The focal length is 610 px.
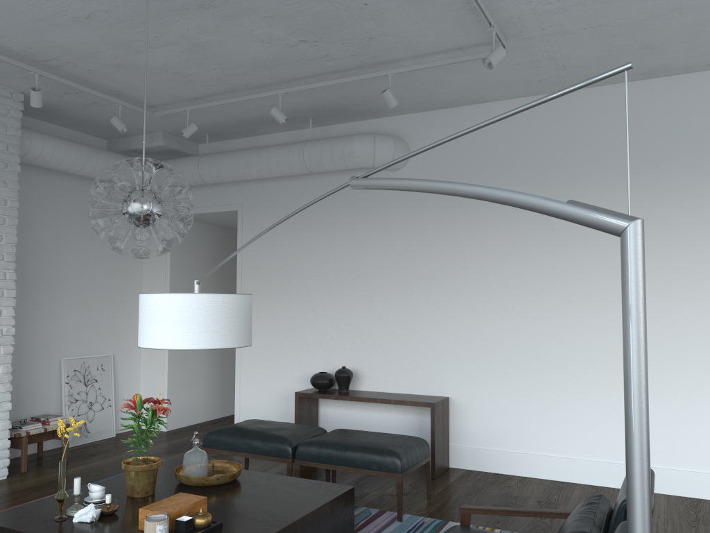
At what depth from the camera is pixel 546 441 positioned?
5.08m

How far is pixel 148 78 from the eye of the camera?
16.1ft

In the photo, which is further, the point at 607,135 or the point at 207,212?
the point at 207,212

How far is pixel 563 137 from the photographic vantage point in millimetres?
5161

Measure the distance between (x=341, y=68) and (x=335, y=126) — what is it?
1.47m

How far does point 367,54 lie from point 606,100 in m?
2.06

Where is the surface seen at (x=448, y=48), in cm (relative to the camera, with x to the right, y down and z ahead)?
(66, -153, 433)

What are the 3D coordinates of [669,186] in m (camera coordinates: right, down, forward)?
(2.44, -0.62, 4.78)

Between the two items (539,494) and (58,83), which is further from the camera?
(58,83)

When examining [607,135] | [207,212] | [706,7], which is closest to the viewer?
[706,7]

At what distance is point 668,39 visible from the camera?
4.16 metres

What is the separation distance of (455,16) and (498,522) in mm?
3268

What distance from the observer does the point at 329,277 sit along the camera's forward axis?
6.08 metres

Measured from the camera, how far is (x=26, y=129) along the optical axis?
5437mm

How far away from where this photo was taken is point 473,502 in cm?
447

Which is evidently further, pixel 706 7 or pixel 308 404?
pixel 308 404

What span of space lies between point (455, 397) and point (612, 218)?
4.84 meters

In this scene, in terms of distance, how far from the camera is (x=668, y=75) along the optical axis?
15.8ft

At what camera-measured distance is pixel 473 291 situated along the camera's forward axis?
17.8 feet

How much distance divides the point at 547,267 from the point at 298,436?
2.46 metres

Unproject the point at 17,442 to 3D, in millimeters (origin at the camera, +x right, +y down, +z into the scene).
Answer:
(-2892, 1507, 5272)

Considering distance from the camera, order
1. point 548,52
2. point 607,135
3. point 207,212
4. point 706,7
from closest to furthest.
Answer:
point 706,7, point 548,52, point 607,135, point 207,212

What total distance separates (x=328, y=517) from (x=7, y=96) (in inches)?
170
